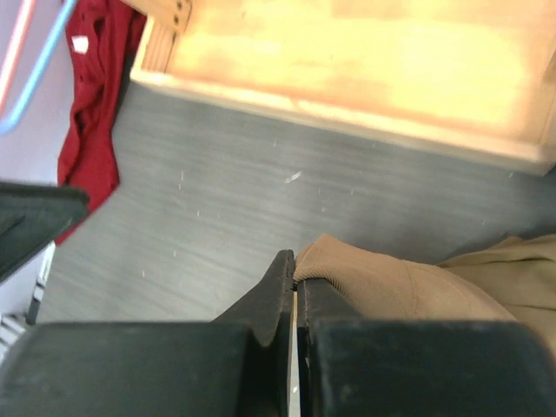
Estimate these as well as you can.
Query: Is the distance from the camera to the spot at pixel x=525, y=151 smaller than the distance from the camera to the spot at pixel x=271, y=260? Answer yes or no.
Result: Yes
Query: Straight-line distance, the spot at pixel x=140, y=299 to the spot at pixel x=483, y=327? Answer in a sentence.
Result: The spot at pixel x=140, y=299 and the spot at pixel x=483, y=327 sit about 63.0 cm from each other.
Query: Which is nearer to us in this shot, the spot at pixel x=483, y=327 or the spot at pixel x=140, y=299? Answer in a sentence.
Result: Comparing the spot at pixel x=483, y=327 and the spot at pixel x=140, y=299, the smaller distance from the camera belongs to the spot at pixel x=483, y=327.
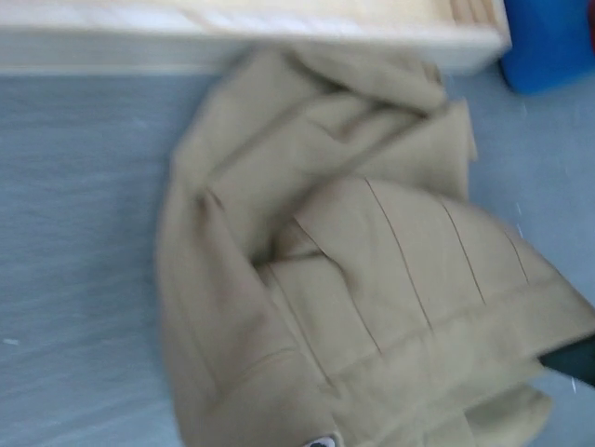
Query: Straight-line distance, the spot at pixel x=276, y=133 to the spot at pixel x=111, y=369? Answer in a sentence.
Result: The spot at pixel x=276, y=133 and the spot at pixel x=111, y=369 sit about 20.1 cm from each other.
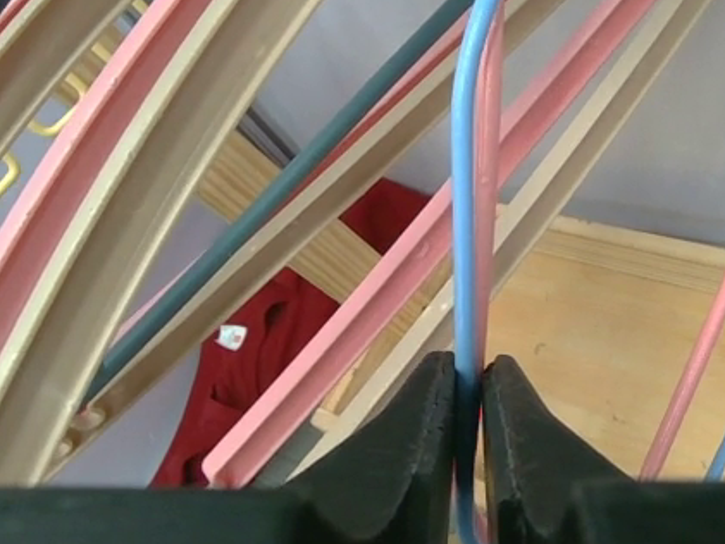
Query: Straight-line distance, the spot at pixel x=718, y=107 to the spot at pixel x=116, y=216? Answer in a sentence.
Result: The spot at pixel x=718, y=107 and the spot at pixel x=116, y=216 sit about 41.8 cm from each other.
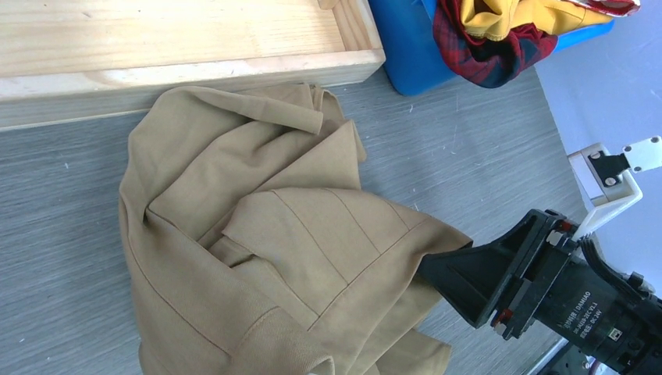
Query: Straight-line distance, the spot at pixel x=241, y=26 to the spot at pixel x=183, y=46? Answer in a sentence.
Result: The spot at pixel x=241, y=26 and the spot at pixel x=183, y=46 sit about 5.3 cm from each other.
